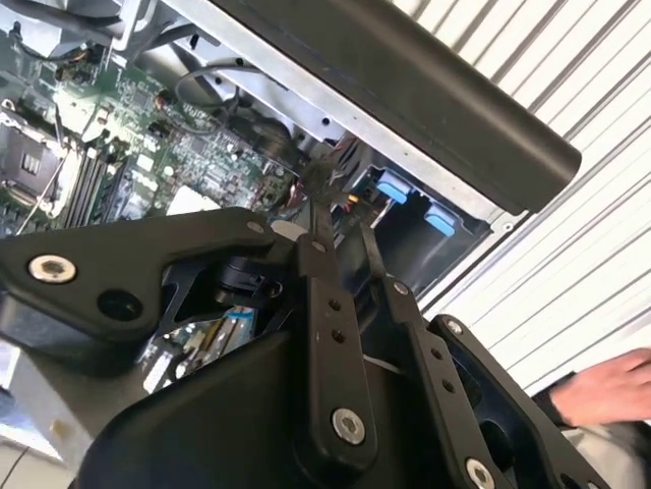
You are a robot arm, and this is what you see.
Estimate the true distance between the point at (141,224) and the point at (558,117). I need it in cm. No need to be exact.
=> Roughly 33 cm.
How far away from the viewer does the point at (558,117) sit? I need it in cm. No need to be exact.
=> Somewhere near 31 cm.
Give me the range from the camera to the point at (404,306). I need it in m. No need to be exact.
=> About 0.12 m.
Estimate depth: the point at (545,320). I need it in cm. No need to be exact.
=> Estimated at 41 cm.
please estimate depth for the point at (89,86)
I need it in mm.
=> The point at (89,86) sits about 339 mm away.
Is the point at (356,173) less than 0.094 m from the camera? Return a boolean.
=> False
